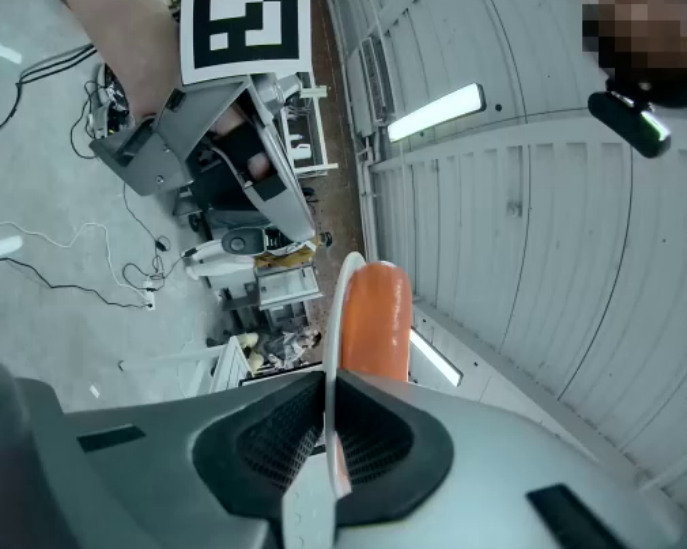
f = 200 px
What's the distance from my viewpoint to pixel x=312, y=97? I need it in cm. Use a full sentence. The distance from the camera to pixel x=312, y=97 is 211.9 centimeters.
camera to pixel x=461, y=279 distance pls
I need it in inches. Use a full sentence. Pixel x=461, y=279 appears at a camera distance of 83.7 inches.
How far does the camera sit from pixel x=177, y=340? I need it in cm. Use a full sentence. The camera is separated from pixel x=177, y=340 by 148.5 centimeters.
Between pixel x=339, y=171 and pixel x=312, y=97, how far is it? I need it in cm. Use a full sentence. In the real scene, pixel x=312, y=97 and pixel x=339, y=171 are separated by 121.3 centimeters, point to point.
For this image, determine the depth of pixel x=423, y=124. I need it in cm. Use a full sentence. Pixel x=423, y=124 lies at roughly 153.1 centimeters from the camera.
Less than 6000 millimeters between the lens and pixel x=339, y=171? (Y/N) Y
